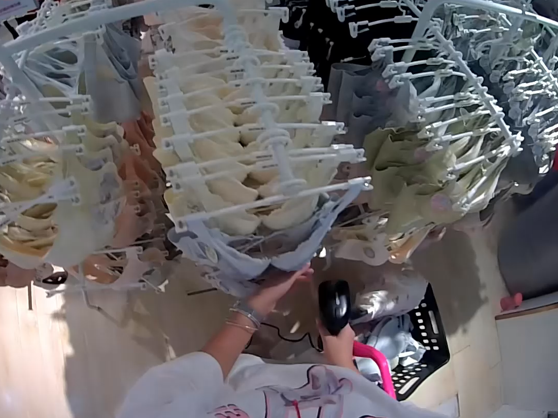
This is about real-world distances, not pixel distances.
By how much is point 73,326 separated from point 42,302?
21.8 cm

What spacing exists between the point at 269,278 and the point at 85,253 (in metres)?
0.338

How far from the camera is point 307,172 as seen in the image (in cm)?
51.5

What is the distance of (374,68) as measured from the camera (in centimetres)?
55.9

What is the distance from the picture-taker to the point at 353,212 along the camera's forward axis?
113.7 centimetres

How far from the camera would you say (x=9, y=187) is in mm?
471

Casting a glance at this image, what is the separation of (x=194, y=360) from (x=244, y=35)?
0.524 metres

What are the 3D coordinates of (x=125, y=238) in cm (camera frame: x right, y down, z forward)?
(-39.9, 8.3, 76.3)

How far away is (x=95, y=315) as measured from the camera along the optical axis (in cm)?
131.0

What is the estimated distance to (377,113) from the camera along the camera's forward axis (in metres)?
0.607

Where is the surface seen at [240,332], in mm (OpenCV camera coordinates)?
(-58, 211, 509)

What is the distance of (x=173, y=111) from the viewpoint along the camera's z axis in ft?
1.403

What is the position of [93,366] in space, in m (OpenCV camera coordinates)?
(-0.849, 0.801, 1.213)

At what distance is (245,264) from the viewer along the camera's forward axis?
490 millimetres

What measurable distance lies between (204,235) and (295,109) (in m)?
0.265

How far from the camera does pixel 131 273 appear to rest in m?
0.730
